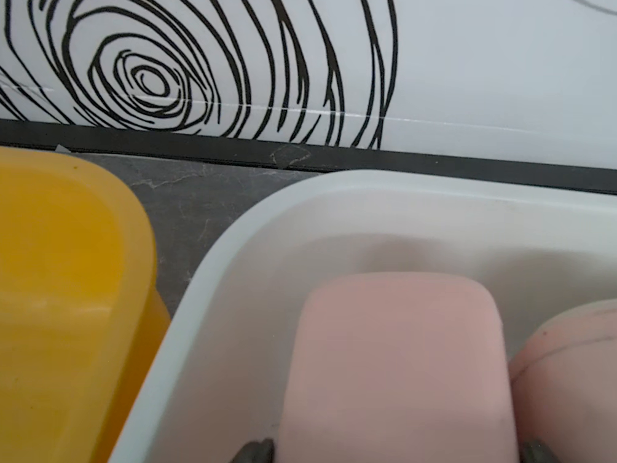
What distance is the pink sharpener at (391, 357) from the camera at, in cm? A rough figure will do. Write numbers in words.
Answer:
nine centimetres
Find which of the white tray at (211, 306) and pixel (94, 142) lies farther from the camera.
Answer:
pixel (94, 142)
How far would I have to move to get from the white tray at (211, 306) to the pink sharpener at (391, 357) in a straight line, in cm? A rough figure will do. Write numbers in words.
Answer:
six centimetres
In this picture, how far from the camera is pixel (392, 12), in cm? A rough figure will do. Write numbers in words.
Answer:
twenty-two centimetres
